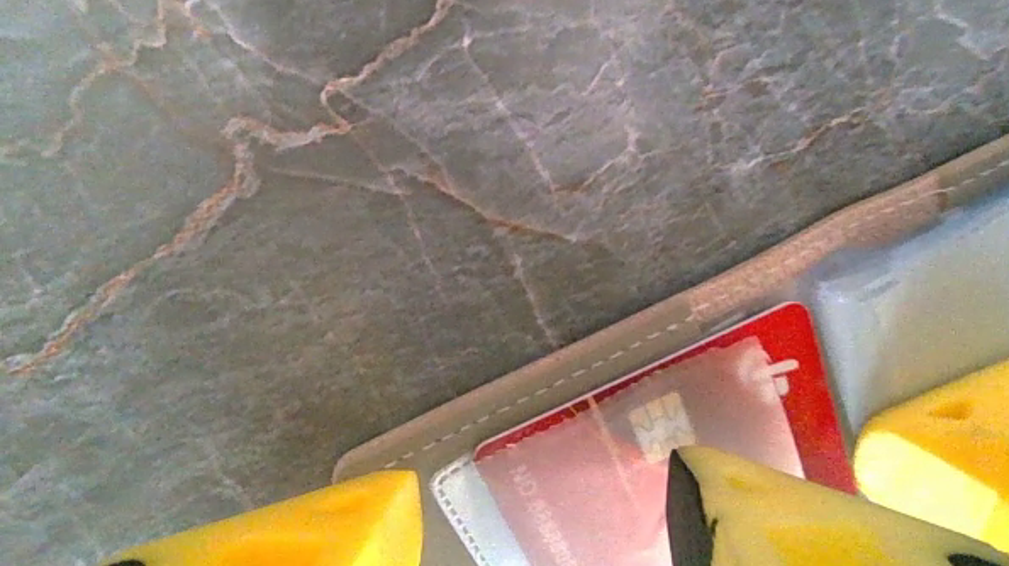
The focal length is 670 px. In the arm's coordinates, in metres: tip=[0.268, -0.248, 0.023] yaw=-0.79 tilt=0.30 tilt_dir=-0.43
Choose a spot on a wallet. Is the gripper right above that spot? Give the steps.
Wallet: at (952, 271)
Where the gripper would land: (527, 445)
Error right in the picture ≈ 0.071 m
Error up in the picture ≈ 0.020 m
Picture right, in the arm's axes = (cos(yaw), sin(yaw)) = (cos(-0.79), sin(-0.79)) = (0.704, -0.710)
Picture up, in the arm's axes = (-sin(yaw), cos(yaw)) = (0.710, 0.704)
Move = error right · picture right + error up · picture up = 0.071 · (0.704, -0.710) + 0.020 · (0.710, 0.704) = (0.064, -0.036) m
New position = tip + move = (0.268, -0.248) + (0.064, -0.036) = (0.332, -0.284) m
Distance to move = √(0.064² + (-0.036)²) = 0.073 m
Lined up (within 0.02 m)? 0.073 ≥ 0.02, so no
